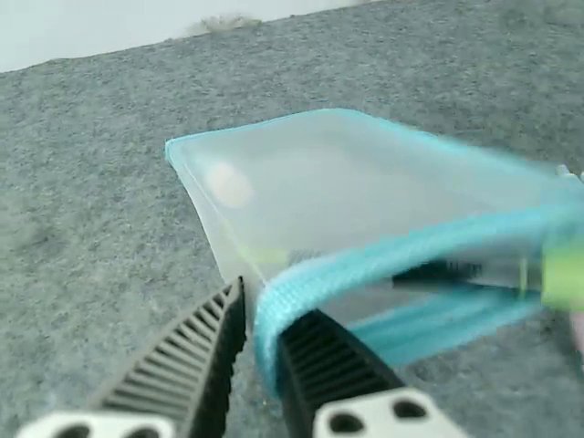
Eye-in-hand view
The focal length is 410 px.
Measured from the camera, the surface at x=243, y=30 is 0.399 meters away.
The estimated distance from the surface at x=576, y=17 to the surface at x=243, y=30 is 0.309 meters.
The range from the camera to the surface at x=506, y=98 is 0.309 meters.
The surface at x=335, y=96 has a depth from the camera of 0.326 meters.
The distance of the surface at x=335, y=96 from the surface at x=567, y=102 is about 0.169 meters.
Measured in 3D, the distance from the surface at x=506, y=98 to the surface at x=213, y=279 is 0.252 meters.
